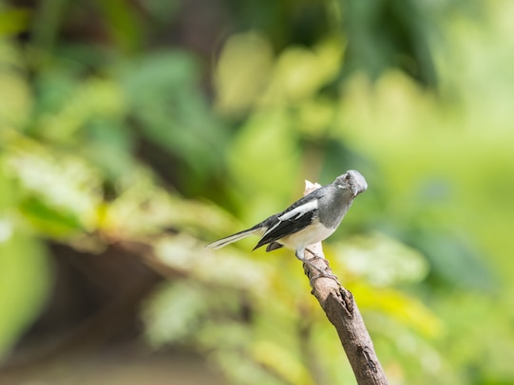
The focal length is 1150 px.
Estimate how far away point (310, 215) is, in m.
1.172
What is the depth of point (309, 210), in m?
1.171
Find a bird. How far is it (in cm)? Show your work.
Position in the image: (304, 217)
Opposite edges: (207, 247), (367, 187)
Size in pixels = sqrt((367 - 207)^2 + (247 - 187)^2) = 171 px
Physical size ≈ 17.5 cm
Depth = focal length * physical size / size in pixels = 1150 * 17.5 / 171 = 117.7 cm
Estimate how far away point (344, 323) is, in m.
1.127
